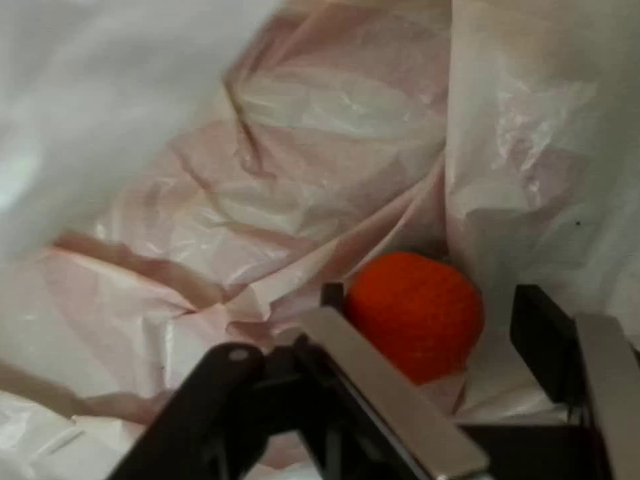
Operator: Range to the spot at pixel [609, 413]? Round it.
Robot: 9 cm
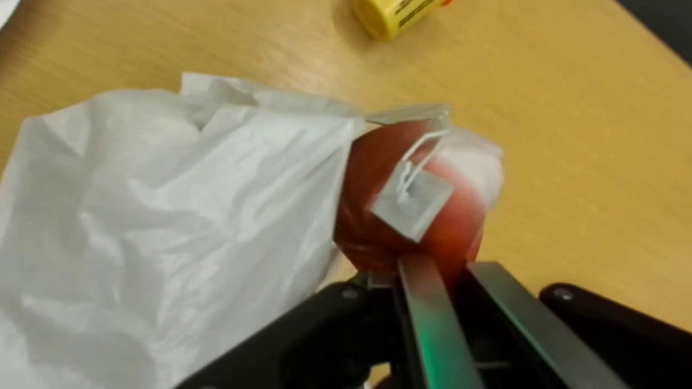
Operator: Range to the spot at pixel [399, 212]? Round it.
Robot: 13 cm
